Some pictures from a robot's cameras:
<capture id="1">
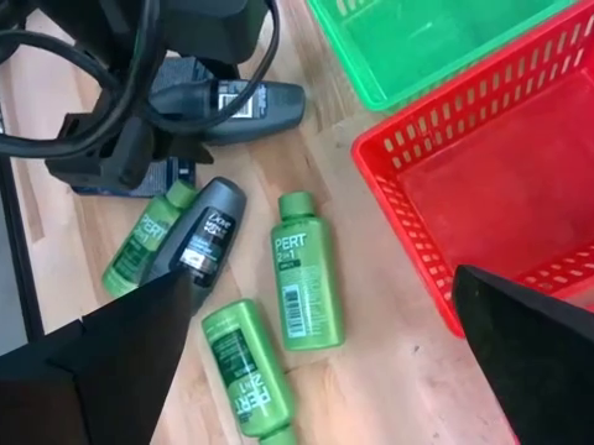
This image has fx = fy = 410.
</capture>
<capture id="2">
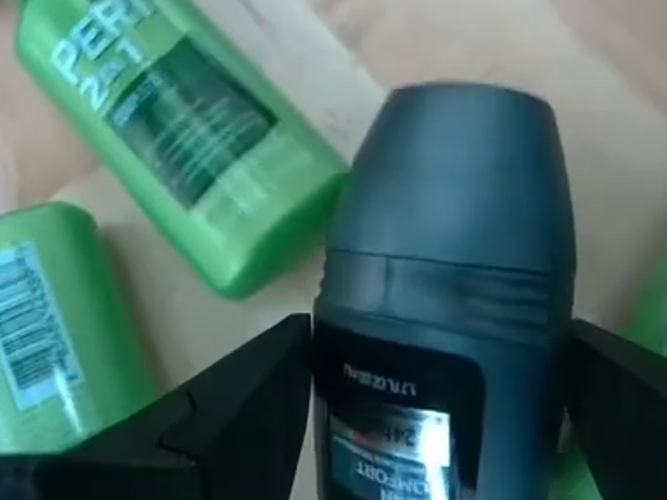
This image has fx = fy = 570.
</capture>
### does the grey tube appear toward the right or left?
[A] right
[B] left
[A] right

